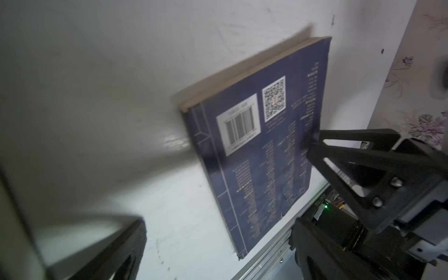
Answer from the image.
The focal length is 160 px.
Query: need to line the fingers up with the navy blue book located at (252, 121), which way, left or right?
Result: right
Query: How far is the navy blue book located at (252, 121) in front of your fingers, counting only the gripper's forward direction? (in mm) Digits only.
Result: 45
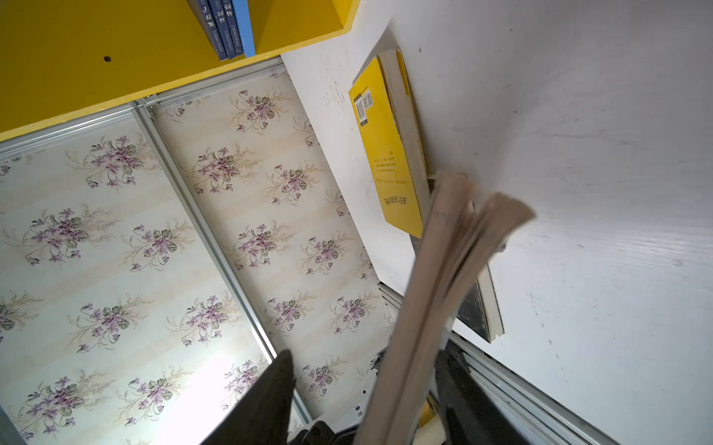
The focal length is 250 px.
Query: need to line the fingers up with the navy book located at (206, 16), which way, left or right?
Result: left
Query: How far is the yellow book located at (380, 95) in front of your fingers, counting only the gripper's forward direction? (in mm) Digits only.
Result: 266
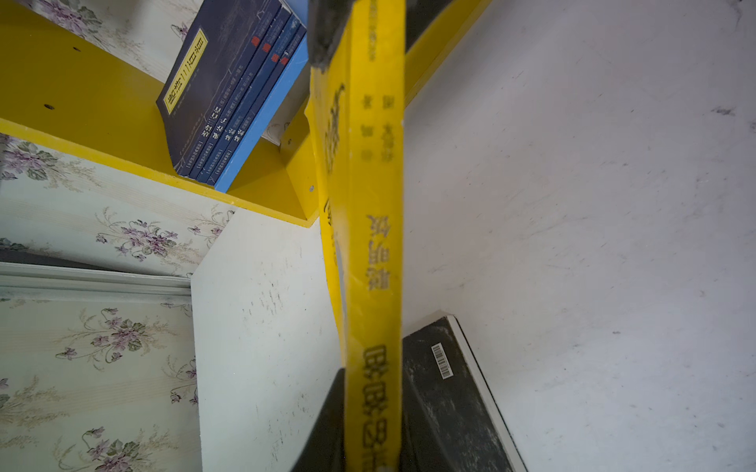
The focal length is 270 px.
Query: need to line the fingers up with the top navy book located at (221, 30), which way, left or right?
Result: left
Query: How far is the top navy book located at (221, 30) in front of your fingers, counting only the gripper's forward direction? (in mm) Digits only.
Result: 257
